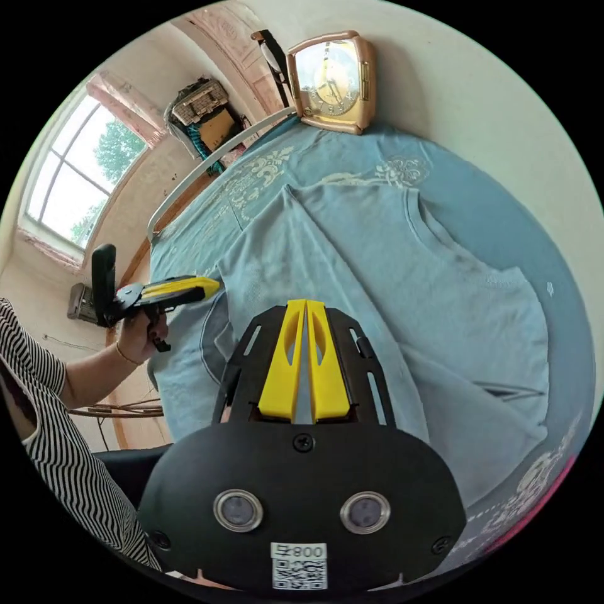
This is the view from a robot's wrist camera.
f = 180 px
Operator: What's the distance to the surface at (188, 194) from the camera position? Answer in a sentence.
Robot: The depth is 208.5 cm.
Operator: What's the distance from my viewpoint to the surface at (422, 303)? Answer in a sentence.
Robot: I'd say 22.8 cm.
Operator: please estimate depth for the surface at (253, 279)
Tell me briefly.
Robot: Maybe 34.7 cm.
